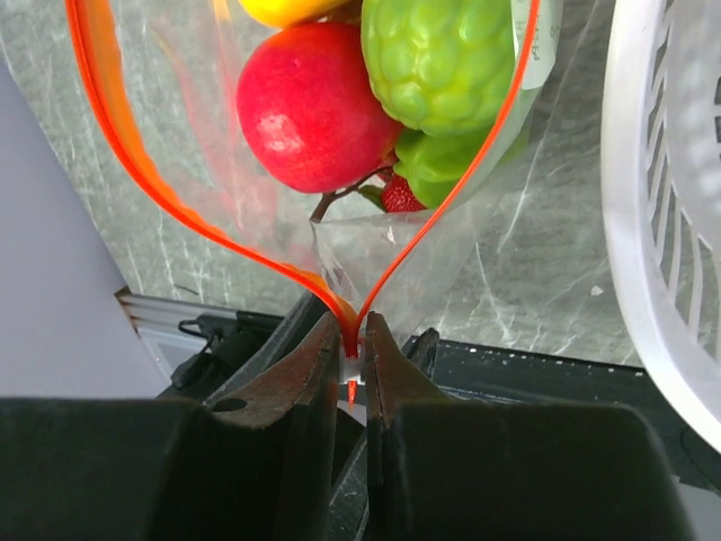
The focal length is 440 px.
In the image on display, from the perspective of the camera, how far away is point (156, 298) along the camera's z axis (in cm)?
69.1

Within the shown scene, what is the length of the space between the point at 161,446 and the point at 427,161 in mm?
196

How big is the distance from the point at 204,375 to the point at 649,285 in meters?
0.471

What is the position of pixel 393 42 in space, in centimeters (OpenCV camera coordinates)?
(0.9, -8.5, 16.6)

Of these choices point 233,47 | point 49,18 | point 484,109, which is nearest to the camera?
point 484,109

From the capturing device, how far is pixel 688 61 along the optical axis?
0.797ft

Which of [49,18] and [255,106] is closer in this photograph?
[255,106]

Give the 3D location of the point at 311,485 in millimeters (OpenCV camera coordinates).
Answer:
(-8, 31, 63)

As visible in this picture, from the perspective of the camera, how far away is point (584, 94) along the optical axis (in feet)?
0.929

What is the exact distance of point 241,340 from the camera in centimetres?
58.1

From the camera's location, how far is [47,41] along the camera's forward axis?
1.628 feet

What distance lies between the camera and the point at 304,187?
0.211m

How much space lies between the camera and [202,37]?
0.397m

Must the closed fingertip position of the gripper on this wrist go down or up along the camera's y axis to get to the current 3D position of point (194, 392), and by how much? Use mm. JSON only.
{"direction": "down", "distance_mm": 121}

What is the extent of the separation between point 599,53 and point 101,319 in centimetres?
76.9

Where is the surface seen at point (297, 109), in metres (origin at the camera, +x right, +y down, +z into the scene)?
(-0.030, -0.066, 0.185)

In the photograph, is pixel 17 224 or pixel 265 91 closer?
pixel 265 91

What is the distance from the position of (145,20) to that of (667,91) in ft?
1.441

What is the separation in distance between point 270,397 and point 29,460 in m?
0.049

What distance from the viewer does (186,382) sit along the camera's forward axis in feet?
1.640

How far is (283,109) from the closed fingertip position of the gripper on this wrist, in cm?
9.7

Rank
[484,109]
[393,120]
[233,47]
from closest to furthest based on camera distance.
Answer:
[484,109] < [393,120] < [233,47]

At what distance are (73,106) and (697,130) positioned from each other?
2.080 ft

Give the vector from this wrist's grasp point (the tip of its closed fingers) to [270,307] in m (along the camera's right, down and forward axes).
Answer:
(-0.119, 0.031, 0.413)

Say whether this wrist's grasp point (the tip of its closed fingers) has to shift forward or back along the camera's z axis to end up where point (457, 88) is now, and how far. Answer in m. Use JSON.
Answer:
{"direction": "forward", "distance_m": 0.019}

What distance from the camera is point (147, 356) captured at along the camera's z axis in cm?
79.6

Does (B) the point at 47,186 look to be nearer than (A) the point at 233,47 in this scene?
No
